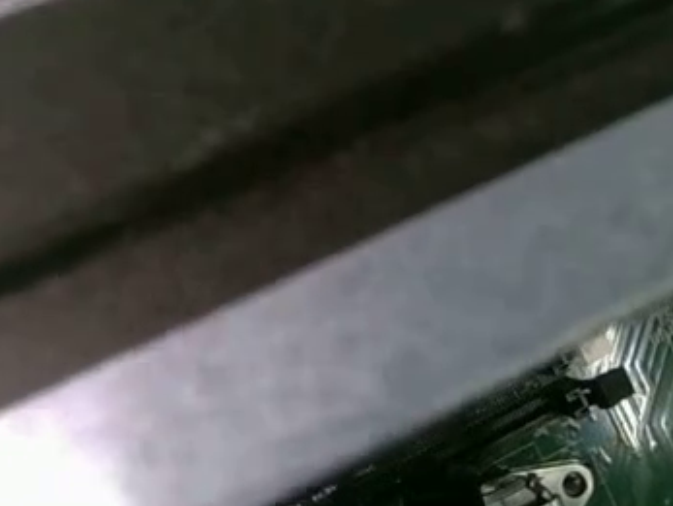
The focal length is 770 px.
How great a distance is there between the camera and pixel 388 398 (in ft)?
0.086

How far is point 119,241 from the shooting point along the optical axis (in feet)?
0.082

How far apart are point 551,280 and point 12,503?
0.062ft

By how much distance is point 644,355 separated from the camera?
180mm

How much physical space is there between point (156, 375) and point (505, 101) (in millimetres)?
15

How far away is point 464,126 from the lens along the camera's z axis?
0.027 m

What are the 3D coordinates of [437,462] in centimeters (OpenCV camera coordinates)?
(2.3, 4.6, 17.3)

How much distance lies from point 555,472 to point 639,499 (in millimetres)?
21

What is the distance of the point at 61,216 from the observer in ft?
0.080

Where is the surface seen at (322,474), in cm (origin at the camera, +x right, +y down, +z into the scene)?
(0.0, 0.7, 2.6)

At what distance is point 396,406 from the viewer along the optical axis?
2.6cm

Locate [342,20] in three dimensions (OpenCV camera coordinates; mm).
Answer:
(0, -8, 25)

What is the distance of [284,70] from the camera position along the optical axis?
0.025 metres

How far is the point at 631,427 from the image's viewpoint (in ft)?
0.582

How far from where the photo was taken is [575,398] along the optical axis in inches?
6.47
